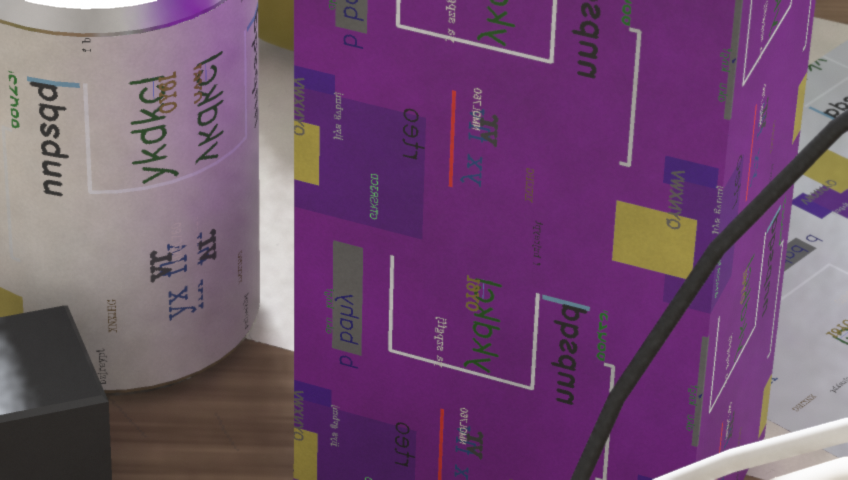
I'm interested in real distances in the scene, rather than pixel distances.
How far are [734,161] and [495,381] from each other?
82 mm

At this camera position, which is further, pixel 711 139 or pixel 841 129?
pixel 711 139

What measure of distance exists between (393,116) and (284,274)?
0.491ft

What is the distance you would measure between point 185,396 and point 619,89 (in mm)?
174

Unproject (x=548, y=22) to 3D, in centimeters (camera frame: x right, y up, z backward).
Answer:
(2.5, 4.4, -61.9)

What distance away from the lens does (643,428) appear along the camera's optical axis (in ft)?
2.190

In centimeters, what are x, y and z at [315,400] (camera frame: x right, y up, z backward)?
(-2.5, -3.7, -70.0)

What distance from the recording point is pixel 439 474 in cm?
69.8

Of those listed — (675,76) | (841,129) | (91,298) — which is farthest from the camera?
(91,298)

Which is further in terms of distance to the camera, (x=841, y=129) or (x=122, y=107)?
(x=122, y=107)

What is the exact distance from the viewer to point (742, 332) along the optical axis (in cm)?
68.1

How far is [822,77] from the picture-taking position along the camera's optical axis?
0.872 m

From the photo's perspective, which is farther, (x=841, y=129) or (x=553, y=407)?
(x=553, y=407)

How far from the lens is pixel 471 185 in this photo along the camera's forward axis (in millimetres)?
649

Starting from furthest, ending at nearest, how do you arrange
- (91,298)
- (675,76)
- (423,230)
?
(91,298)
(423,230)
(675,76)

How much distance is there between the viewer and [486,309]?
66.6cm

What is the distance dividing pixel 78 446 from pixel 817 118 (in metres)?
0.260

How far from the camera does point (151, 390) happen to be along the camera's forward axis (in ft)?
2.455

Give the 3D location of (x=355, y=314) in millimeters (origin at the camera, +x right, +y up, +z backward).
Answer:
(-15, -16, -681)

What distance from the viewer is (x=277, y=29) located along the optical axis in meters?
0.849

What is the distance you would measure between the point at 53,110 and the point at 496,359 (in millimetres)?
116

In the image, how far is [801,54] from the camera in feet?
2.192

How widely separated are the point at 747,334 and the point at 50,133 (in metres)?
0.164
